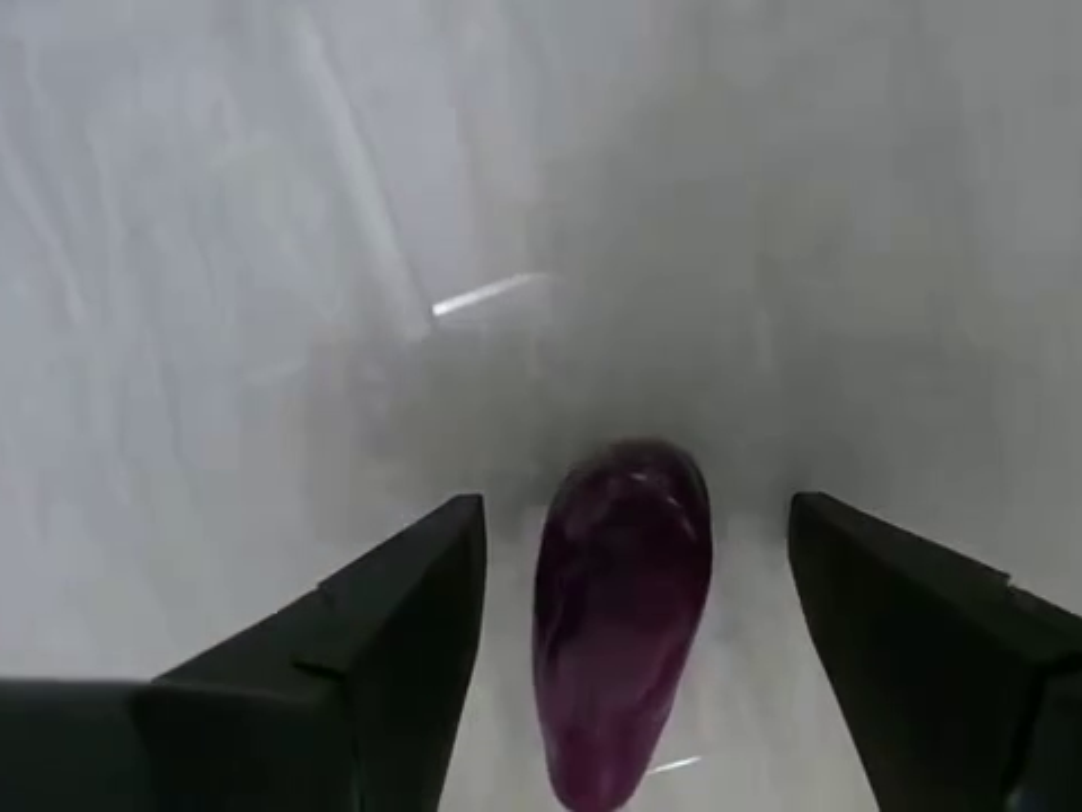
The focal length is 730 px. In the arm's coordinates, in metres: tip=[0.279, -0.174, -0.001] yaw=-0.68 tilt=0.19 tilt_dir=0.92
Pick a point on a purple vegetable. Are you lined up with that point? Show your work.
Purple vegetable: pixel (623, 610)
Going straight down, the gripper lands at: (639, 540)
Offset right in the picture: about -0.003 m
Offset up in the picture: about -0.003 m
Picture right, in the arm's axes = (cos(yaw), sin(yaw)) = (cos(-0.68), sin(-0.68)) = (0.778, -0.629)
Picture up, in the arm's axes = (-sin(yaw), cos(yaw)) = (0.629, 0.778)
Move = offset right * picture right + offset up * picture up = -0.003 * (0.778, -0.629) + (-0.003) * (0.629, 0.778) = (-0.004, 0.000) m
Target = tip + move = (0.279, -0.174) + (-0.004, 0.000) = (0.275, -0.174) m
Length of the move = sqrt((-0.004)^2 + 0.000^2) = 0.004 m
Lined up (within 0.02 m)? 0.004 < 0.02, so yes
